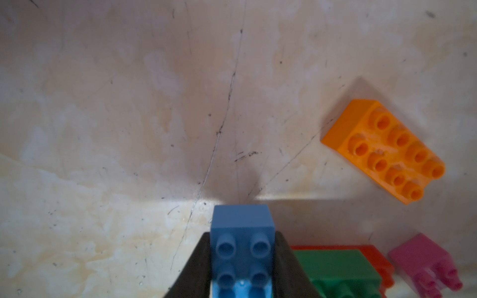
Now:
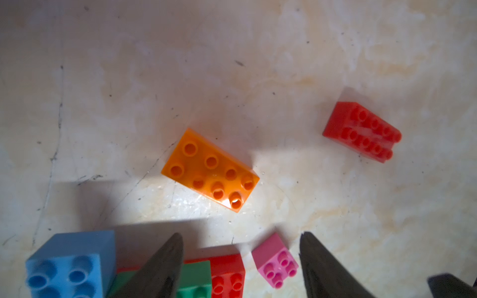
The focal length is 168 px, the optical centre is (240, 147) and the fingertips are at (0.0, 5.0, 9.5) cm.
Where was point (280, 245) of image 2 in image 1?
[439, 249]
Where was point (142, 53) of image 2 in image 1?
[321, 9]
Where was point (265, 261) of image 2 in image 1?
[420, 264]
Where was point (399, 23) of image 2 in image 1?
out of view
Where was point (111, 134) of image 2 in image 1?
[274, 107]
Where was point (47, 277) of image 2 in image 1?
[234, 246]
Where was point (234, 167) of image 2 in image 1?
[425, 150]
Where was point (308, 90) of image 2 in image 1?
out of view
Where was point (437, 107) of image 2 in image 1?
out of view
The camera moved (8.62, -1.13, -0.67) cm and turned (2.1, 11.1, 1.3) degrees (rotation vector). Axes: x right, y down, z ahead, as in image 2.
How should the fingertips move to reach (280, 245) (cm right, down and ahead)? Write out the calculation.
In image 1: (439, 249)
Lens distortion: small
With the camera's turn undone = (439, 249) rotated by (-2.1, -11.1, -1.3) degrees = (379, 235)
Parallax in x = 379 - 280 = 99 px
Pixels from centre = 379 - 240 = 139 px
Depth = (focal length * move right - pixels from centre * move ahead) / parallax = (168 * 8.62 - 139 * (-0.67)) / 99 = (1448.16 - (-93.13)) / 99 = 1541.29 / 99 = 15.6 cm
Right of the camera ≈ 3.7 cm
Down from the camera ≈ 8.6 cm
From the fingertips = (right, down, depth) - fingertips = (3.7, 8.6, 15.6) - (0.0, 5.0, 9.5) = (3.7, 3.6, 6.1) cm
Is that point where the fingertips would close? no
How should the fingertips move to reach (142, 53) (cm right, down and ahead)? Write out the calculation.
In image 1: (321, 9)
Lens distortion: small
With the camera's turn undone = (321, 9) rotated by (-2.1, -11.1, -1.3) degrees = (280, 26)
Parallax in x = 280 - 142 = 138 px
Pixels from centre = 280 - 240 = 40 px
Depth = (focal length * move right - pixels from centre * move ahead) / parallax = (168 * 8.62 - 40 * (-0.67)) / 138 = (1448.16 - (-26.8)) / 138 = 1474.96 / 138 = 10.7 cm
Right of the camera ≈ -6.3 cm
Down from the camera ≈ -5.7 cm
From the fingertips = (right, down, depth) - fingertips = (-6.3, -5.7, 10.7) - (0.0, 5.0, 9.5) = (-6.3, -10.7, 1.2) cm
Is that point where the fingertips would close? no
